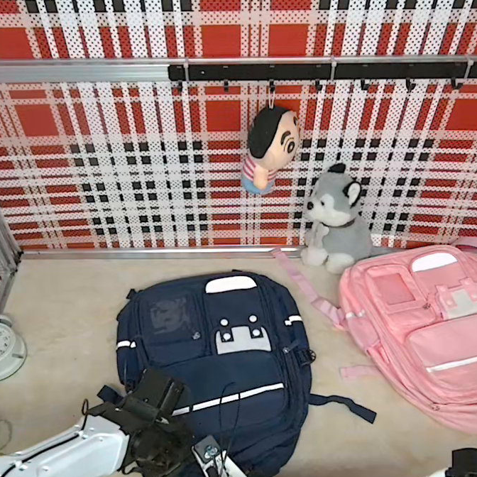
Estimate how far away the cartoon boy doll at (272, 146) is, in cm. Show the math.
Edges: (267, 186), (277, 107)
Actual size: about 14.8 cm
Size in the image = sqrt((277 - 267)^2 + (186 - 107)^2) = 80 px
Focal length: about 520 px
Depth = focal length * actual size / size in the image = 520 * 14.8 / 80 = 96.2 cm
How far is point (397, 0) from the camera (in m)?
0.849
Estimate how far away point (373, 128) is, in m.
1.045
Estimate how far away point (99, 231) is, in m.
1.254
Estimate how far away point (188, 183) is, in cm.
115.3
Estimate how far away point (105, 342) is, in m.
1.070
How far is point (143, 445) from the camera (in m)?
0.648
